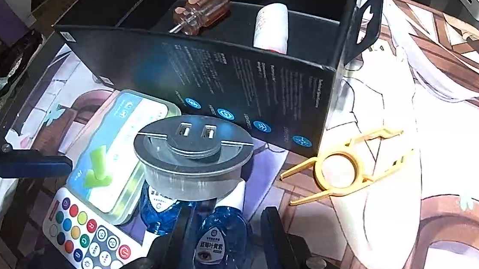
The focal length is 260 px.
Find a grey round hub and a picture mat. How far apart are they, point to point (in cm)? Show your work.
Grey round hub: pixel (193, 164), depth ≈ 11.5 cm
Picture mat: pixel (431, 196), depth ≈ 11.3 cm
Offset in the image plane ≈ 13.0 cm
Depth offset = 11.5 − 11.3 = 0.2 cm
Distance = √(offset in the image plane² + depth offset²) = √(13.0² + 0.2²) = 13.0 cm
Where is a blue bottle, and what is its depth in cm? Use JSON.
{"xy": [216, 248], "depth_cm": 11.4}
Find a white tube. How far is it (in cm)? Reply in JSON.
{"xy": [272, 27], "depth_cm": 15.5}
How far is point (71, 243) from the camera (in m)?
0.139
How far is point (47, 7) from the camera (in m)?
0.971
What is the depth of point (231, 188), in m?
0.123
